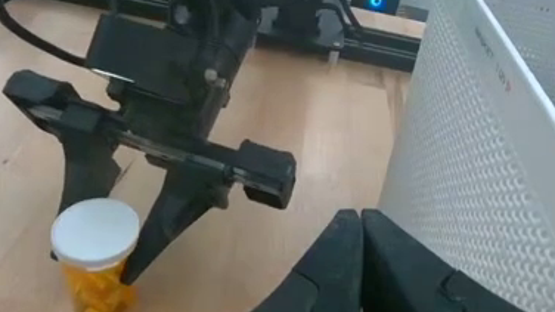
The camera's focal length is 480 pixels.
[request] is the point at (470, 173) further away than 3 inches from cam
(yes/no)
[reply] yes
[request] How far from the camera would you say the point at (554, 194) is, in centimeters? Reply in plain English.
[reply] The camera sees the point at (554, 194) at a depth of 13.5 centimeters.
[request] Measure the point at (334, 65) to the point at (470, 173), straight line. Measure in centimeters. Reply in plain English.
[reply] Taking depth into account, the point at (334, 65) and the point at (470, 173) are 42.0 centimeters apart.
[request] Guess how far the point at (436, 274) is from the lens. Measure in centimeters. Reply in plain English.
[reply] The distance between the lens and the point at (436, 274) is 7.2 centimeters.
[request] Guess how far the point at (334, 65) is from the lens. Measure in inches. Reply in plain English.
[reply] The distance between the lens and the point at (334, 65) is 23.9 inches.
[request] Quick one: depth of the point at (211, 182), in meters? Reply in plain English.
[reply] The point at (211, 182) has a depth from the camera of 0.287 meters.
